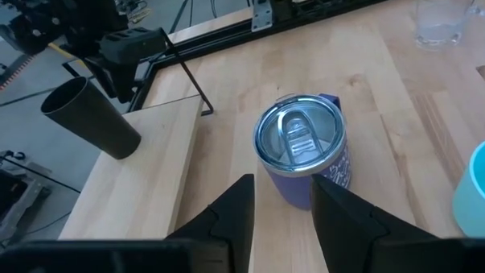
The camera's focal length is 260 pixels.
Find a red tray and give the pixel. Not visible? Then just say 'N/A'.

N/A

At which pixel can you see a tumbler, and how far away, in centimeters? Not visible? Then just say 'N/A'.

x=88, y=117, 37.0 cm

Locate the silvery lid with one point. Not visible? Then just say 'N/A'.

x=303, y=151

